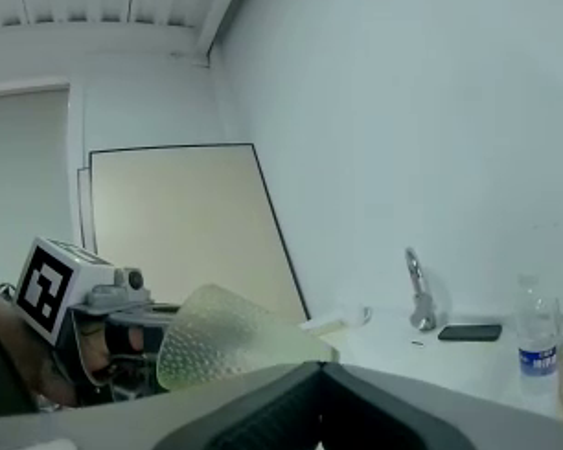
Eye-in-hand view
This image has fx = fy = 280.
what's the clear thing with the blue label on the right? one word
Bottle
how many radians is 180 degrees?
Pi, about 3.14 rad
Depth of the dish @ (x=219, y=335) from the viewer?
Around 15.5 centimeters.
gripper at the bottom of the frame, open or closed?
Closed, or nearly so
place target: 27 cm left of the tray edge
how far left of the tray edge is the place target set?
The place target is set 27 cm left of the tray edge.
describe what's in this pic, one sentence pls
A gripper's jaws are in the foreground, with a pale green textured object and a device carrying a black-and-white marker cube on the left, and a faucet, a dark flat object and a bottle by a white wall on the right.
